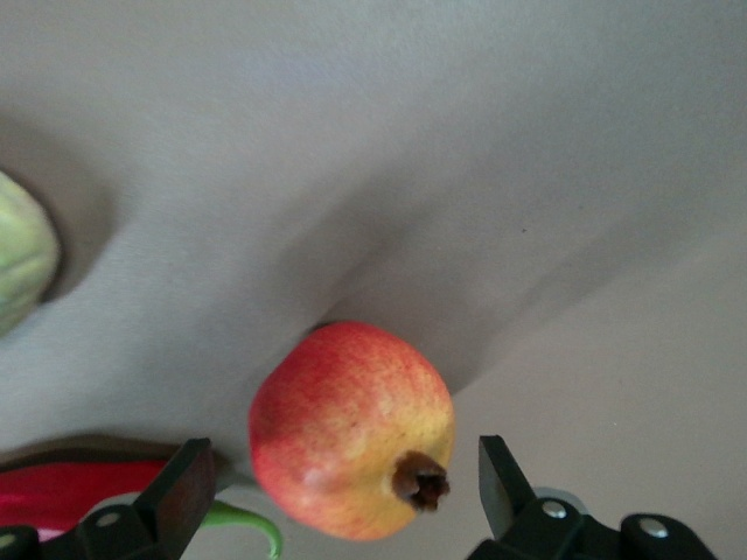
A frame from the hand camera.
The yellowish-green fruit @ (29,245) is positioned to the gripper's left.
In this image, the depth of the yellowish-green fruit @ (29,245) is roughly 160 mm.
